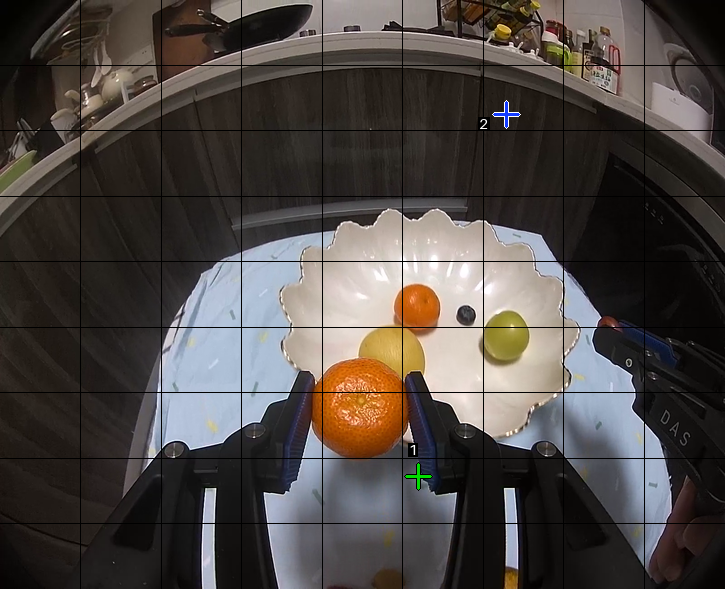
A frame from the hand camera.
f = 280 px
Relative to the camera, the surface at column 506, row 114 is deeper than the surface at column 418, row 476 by 235 millimetres.
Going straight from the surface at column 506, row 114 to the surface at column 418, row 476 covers 657 millimetres.
